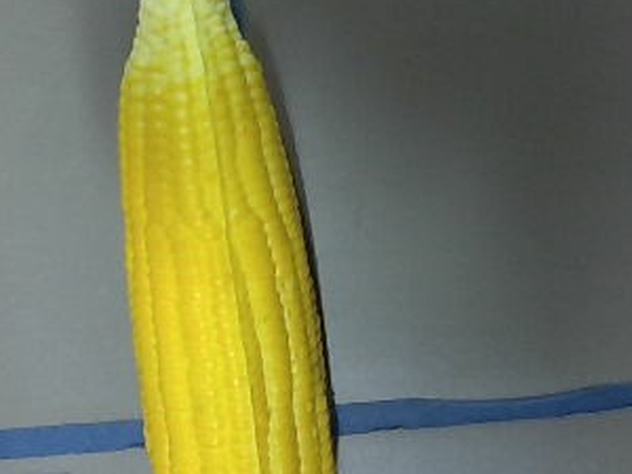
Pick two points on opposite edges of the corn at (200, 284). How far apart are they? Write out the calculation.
Actual size ≈ 4.8 cm
Edge pixels: (129, 294), (308, 271)
Size in the image = sqrt((308 - 129)^2 + (294 - 271)^2) = 180 px
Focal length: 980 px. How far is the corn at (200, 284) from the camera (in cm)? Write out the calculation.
Depth = focal length * actual size / size in the image = 980 * 4.8 / 180 = 26.1 cm
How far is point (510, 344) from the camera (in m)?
0.294
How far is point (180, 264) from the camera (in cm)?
24.6
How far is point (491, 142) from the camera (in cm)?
28.3
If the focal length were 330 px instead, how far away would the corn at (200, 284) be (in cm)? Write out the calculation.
Depth = focal length * actual size / size in the image = 330 * 4.8 / 180 = 8.8 cm
